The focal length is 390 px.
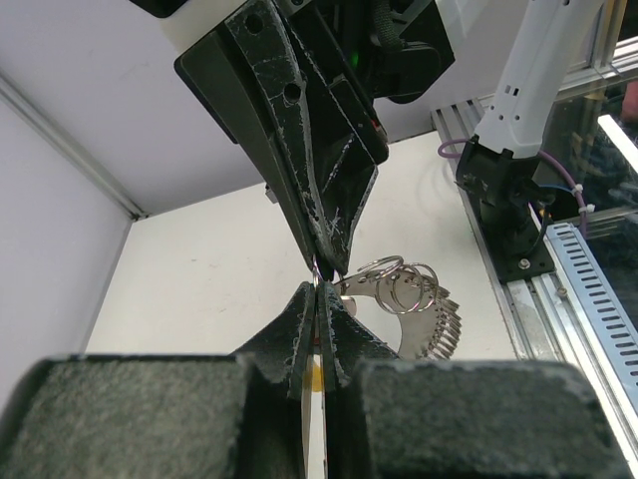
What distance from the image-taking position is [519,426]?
0.031 m

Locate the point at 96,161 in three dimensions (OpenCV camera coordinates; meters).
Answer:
(-0.486, -0.179, 0.844)

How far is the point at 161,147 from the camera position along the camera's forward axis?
0.820 m

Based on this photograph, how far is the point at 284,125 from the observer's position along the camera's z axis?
0.171 metres

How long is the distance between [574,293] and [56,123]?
3.076 ft

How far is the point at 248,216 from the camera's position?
30.40 inches

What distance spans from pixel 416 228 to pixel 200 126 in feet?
1.562

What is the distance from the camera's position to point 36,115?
0.743m

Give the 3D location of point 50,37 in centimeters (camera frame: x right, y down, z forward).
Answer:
(-45.2, -34.6, 64.9)

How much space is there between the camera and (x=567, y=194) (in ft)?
1.827

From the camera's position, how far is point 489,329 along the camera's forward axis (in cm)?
48.1

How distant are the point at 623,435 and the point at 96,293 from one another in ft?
2.841

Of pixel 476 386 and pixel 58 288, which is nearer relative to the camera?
pixel 476 386

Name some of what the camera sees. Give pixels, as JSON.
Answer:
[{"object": "keyring", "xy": [385, 269]}]

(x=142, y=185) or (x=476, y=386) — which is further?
(x=142, y=185)

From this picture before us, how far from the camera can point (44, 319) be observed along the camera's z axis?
26.77 inches

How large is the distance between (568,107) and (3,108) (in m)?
1.006
